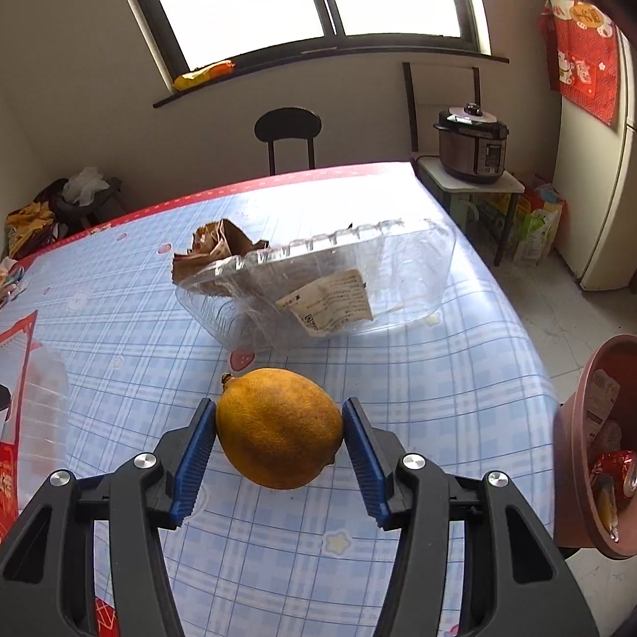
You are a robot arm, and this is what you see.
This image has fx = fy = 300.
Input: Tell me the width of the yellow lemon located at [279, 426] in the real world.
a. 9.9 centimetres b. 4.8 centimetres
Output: b
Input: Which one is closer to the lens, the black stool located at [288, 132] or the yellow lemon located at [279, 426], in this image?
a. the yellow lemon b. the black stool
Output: a
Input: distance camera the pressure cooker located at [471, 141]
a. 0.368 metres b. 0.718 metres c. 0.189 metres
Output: b
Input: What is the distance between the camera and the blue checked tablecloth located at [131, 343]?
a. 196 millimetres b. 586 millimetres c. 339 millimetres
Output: c
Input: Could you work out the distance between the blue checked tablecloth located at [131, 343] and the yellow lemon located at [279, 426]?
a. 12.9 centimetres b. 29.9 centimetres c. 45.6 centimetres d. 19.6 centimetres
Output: b
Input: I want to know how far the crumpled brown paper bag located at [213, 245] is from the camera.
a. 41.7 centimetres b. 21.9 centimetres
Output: b
